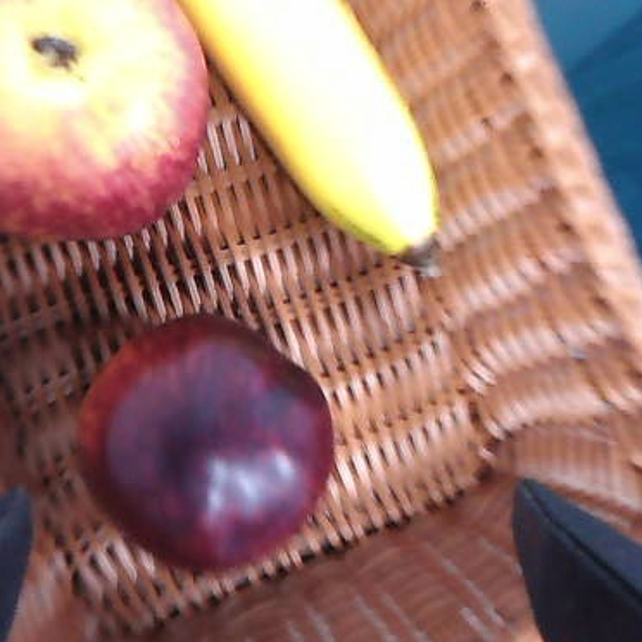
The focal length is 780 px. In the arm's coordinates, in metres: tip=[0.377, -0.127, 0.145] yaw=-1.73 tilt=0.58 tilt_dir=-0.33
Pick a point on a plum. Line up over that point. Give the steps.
Plum: at (206, 440)
Spot straight below the gripper: (255, 501)
Gap right in the image: about -0.011 m
Gap up in the image: about 0.012 m
Image right, in the arm's axes = (cos(yaw), sin(yaw)) = (cos(-1.73), sin(-1.73)) = (-0.159, -0.987)
Image up, in the arm's axes = (-sin(yaw), cos(yaw)) = (0.987, -0.159)
Move = gap right * image right + gap up * image up = -0.011 * (-0.159, -0.987) + 0.012 * (0.987, -0.159) = (0.014, 0.009) m
New position = tip + move = (0.377, -0.127) + (0.014, 0.009) = (0.391, -0.118) m
Distance to move = sqrt(0.014^2 + 0.009^2) = 0.017 m
Lined up to begin with (within 0.02 m)? 0.017 < 0.02, so yes
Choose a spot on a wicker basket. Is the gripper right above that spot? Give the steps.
Wicker basket: at (522, 387)
Spot straight below the gripper: (255, 501)
Gap right in the image: about 0.081 m
Gap up in the image: about 0.031 m
Image right, in the arm's axes = (cos(yaw), sin(yaw)) = (cos(-1.73), sin(-1.73)) = (-0.159, -0.987)
Image up, in the arm's axes = (-sin(yaw), cos(yaw)) = (0.987, -0.159)
Move = gap right * image right + gap up * image up = 0.081 * (-0.159, -0.987) + 0.031 * (0.987, -0.159) = (0.018, -0.085) m
New position = tip + move = (0.377, -0.127) + (0.018, -0.085) = (0.395, -0.212) m
Distance to move = sqrt(0.018^2 + (-0.085)^2) = 0.087 m
Lined up (within 0.02 m)? 0.087 >= 0.02, so no
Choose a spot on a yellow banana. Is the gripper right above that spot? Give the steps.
Yellow banana: at (289, 59)
Spot straight below the gripper: (255, 501)
Gap right in the image: about 0.010 m
Gap up in the image: about 0.114 m
Image right, in the arm's axes = (cos(yaw), sin(yaw)) = (cos(-1.73), sin(-1.73)) = (-0.159, -0.987)
Image up, in the arm's axes = (-sin(yaw), cos(yaw)) = (0.987, -0.159)
Move = gap right * image right + gap up * image up = 0.010 * (-0.159, -0.987) + 0.114 * (0.987, -0.159) = (0.111, -0.028) m
New position = tip + move = (0.377, -0.127) + (0.111, -0.028) = (0.488, -0.155) m
Distance to move = sqrt(0.111^2 + (-0.028)^2) = 0.114 m
Lined up (within 0.02 m)? 0.114 >= 0.02, so no
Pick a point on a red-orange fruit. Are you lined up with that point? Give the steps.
Red-orange fruit: at (57, 87)
Spot straight below the gripper: (255, 501)
Gap right in the image: about -0.045 m
Gap up in the image: about 0.088 m
Image right, in the arm's axes = (cos(yaw), sin(yaw)) = (cos(-1.73), sin(-1.73)) = (-0.159, -0.987)
Image up, in the arm's axes = (-sin(yaw), cos(yaw)) = (0.987, -0.159)
Move = gap right * image right + gap up * image up = -0.045 * (-0.159, -0.987) + 0.088 * (0.987, -0.159) = (0.094, 0.030) m
New position = tip + move = (0.377, -0.127) + (0.094, 0.030) = (0.471, -0.097) m
Distance to move = sqrt(0.094^2 + 0.030^2) = 0.099 m
Lined up (within 0.02 m)? 0.099 >= 0.02, so no
